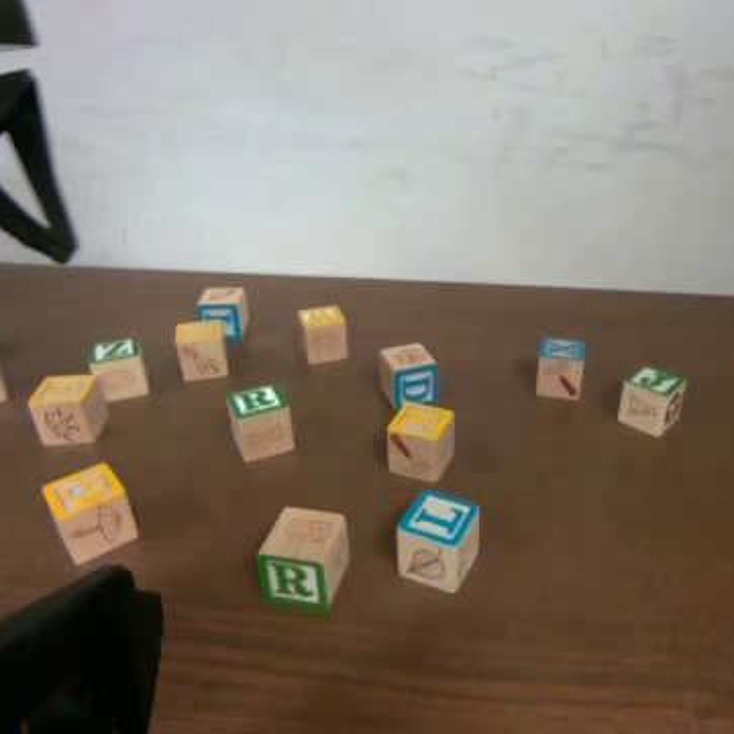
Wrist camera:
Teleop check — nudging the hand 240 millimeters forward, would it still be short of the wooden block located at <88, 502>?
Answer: no
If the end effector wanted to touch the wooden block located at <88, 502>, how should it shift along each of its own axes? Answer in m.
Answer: left 0.179 meters; down 0.117 meters; forward 0.182 meters
